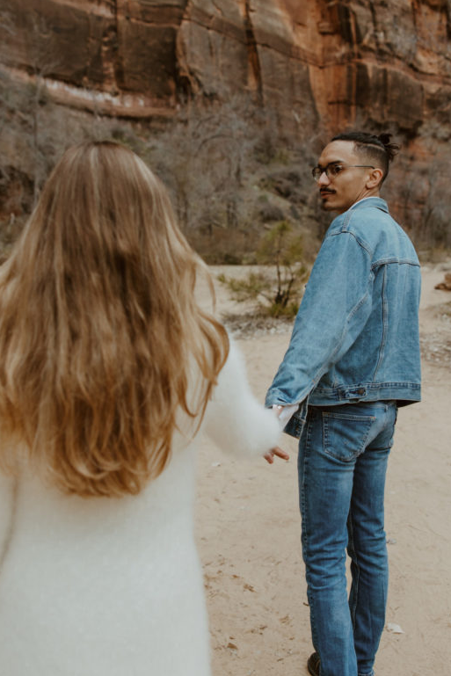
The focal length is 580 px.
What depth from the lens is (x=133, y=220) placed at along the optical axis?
1006 mm

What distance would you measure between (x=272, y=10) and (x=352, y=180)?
129 feet

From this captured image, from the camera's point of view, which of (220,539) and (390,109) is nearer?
(220,539)

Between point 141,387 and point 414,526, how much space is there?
332cm

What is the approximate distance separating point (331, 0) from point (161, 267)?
44159mm

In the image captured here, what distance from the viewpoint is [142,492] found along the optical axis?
1063 millimetres

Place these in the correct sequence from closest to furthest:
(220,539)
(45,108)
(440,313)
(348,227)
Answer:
(348,227) < (220,539) < (440,313) < (45,108)

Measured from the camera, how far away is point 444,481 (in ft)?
14.6

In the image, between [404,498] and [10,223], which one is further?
[10,223]

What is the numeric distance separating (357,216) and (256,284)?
8340 millimetres

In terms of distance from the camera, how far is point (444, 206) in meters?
37.9

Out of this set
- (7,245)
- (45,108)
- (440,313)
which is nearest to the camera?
(440,313)

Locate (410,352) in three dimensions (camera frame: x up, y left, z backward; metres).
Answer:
(-0.04, -0.61, -1.93)

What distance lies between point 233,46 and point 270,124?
511cm

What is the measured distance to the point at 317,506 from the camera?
183 centimetres

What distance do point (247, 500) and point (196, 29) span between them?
3387 cm

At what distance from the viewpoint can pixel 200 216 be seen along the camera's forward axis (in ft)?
89.0

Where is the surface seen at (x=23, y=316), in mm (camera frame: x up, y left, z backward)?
(37, 340, -968)

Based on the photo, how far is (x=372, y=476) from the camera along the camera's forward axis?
6.55ft

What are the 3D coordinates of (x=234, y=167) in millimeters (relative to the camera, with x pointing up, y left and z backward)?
(9031, -464, -30208)

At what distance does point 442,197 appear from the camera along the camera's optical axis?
38.3 m

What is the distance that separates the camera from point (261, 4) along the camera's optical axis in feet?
115

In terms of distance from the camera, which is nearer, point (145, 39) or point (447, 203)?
point (145, 39)
